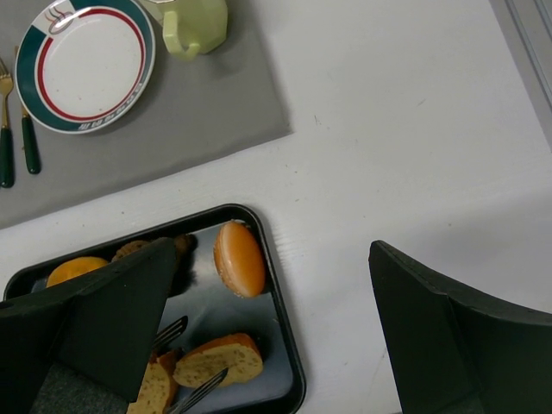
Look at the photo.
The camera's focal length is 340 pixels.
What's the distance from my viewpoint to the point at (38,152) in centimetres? 45.2 centimetres
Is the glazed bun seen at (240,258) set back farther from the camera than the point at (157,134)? No
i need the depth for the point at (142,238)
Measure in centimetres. 40.3 centimetres
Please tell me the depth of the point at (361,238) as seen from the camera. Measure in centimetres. 38.3 centimetres
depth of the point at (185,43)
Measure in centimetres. 34.9 centimetres
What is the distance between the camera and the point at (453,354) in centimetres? 7.4 centimetres
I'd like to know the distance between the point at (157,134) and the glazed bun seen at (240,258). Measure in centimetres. 19.8 centimetres
